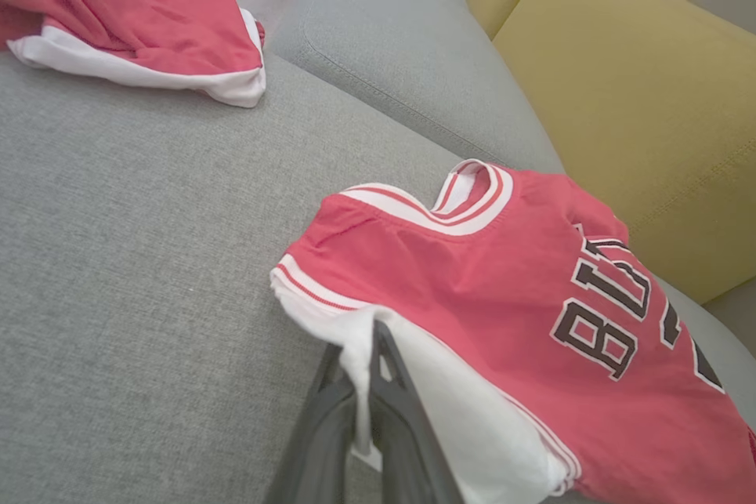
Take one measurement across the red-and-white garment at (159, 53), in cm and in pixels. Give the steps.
Actual size: about 14.7 cm
Edges: (13, 53), (261, 53)
Size in pixels = 261 - 13 = 248 px
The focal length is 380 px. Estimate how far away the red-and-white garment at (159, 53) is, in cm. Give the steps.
Distance = focal length * actual size / size in pixels = 380 * 14.7 / 248 = 22.5 cm
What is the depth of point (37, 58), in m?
0.176
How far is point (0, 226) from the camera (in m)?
0.137
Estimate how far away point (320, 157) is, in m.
0.252
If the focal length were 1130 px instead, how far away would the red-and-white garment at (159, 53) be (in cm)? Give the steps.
Distance = focal length * actual size / size in pixels = 1130 * 14.7 / 248 = 67.0 cm
